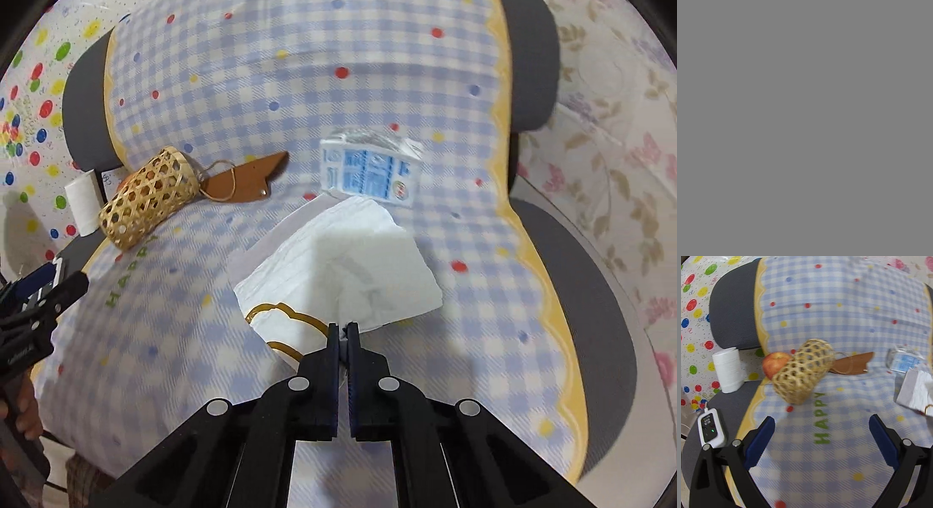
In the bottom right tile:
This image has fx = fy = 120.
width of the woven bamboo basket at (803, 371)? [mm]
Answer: 70 millimeters
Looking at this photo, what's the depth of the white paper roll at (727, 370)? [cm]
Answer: 22.8 centimeters
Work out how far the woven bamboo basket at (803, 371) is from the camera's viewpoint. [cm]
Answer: 20.6 centimeters
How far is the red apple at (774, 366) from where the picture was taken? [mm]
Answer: 256 millimeters
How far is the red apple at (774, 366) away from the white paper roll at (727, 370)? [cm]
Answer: 12.2 centimeters
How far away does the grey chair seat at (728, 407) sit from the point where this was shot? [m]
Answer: 0.216 meters
